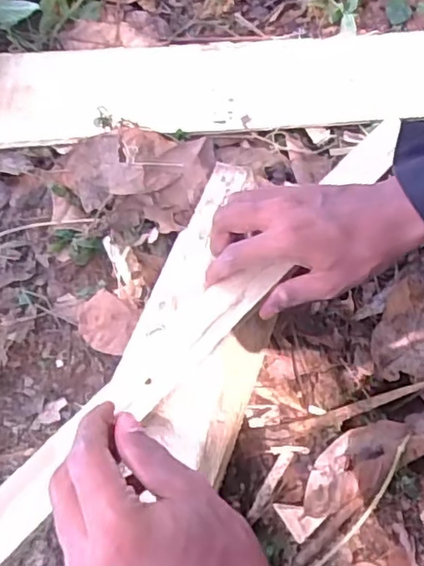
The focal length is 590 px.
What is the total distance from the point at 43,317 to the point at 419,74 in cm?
42.8

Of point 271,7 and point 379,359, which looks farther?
point 271,7

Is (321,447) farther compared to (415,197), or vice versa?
(321,447)

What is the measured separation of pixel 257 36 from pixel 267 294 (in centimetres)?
34.1

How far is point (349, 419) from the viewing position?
47.2 cm

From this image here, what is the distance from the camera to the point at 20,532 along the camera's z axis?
38.8 centimetres

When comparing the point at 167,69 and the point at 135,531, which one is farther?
the point at 167,69

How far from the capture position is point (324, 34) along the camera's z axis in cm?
61.9

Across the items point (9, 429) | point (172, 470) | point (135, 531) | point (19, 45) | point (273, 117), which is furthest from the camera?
point (19, 45)

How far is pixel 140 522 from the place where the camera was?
0.911ft

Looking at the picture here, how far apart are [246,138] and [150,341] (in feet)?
0.766

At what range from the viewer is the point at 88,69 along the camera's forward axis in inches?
23.63

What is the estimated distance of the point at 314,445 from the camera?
1.530 feet

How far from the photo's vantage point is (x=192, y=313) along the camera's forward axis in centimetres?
43.5

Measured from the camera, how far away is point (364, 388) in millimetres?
476

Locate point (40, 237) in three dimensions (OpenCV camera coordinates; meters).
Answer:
(-0.150, -0.042, 0.541)

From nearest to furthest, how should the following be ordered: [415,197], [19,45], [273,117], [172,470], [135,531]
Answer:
[135,531]
[172,470]
[415,197]
[273,117]
[19,45]

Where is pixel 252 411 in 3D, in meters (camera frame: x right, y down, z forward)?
(0.033, 0.100, 0.486)

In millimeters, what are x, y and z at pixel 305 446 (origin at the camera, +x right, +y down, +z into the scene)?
(72, 123, 465)

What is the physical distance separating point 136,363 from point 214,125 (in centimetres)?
25.4

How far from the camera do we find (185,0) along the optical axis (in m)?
0.646

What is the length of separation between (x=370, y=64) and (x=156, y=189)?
25.9cm

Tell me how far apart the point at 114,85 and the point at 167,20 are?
120mm
